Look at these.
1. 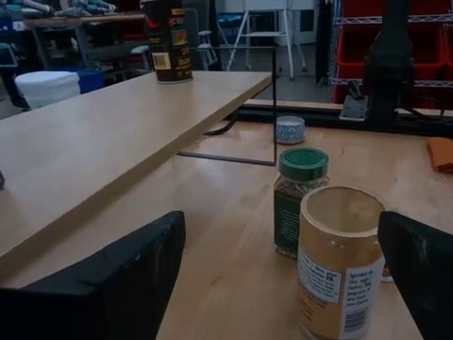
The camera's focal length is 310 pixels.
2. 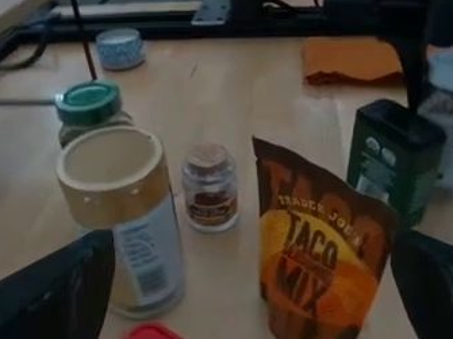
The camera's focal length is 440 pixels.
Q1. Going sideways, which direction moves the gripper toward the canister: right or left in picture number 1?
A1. Right.

